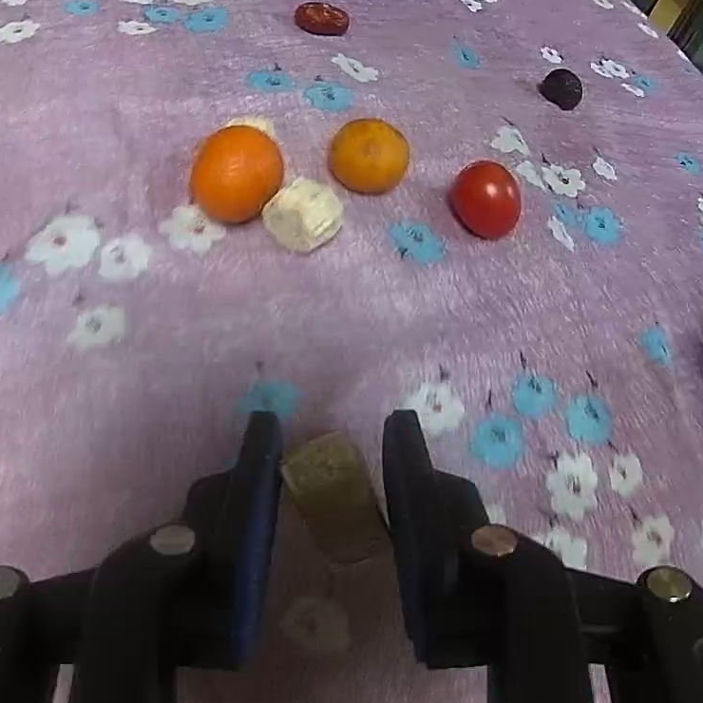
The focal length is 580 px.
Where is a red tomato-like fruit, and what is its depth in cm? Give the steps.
Pixel: (486, 199)
Edges: (458, 171), (515, 228)
Apparent size = √((515 − 458)² + (228 − 171)²) = 81 px
Physical size ≈ 3.3 cm
Distance = focal length × physical size / apparent size = 580 × 3.3 / 81 = 23.6 cm
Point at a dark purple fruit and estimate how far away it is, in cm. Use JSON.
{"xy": [560, 89], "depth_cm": 31.7}
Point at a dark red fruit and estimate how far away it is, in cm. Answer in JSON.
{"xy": [322, 18], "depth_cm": 29.5}
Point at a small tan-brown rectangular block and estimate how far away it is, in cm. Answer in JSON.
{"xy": [336, 503], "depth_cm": 11.0}
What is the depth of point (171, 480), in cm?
15.3
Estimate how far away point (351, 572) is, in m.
0.149
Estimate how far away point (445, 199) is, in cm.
24.7
